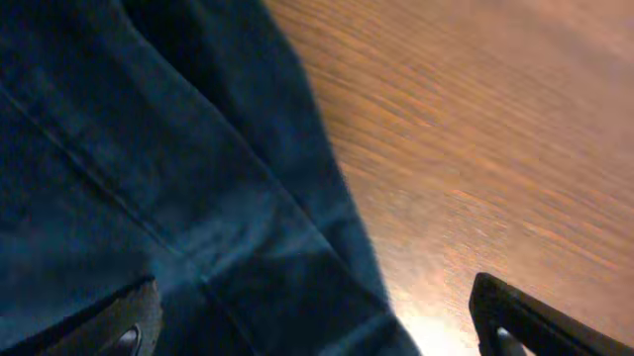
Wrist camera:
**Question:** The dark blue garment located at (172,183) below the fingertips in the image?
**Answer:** No.

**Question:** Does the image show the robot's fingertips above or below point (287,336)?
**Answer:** In the image, the robot's fingertips are above point (287,336).

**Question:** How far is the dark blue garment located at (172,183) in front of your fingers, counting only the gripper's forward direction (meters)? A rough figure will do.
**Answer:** Still 0.04 meters.

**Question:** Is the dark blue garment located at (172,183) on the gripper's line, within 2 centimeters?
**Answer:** No

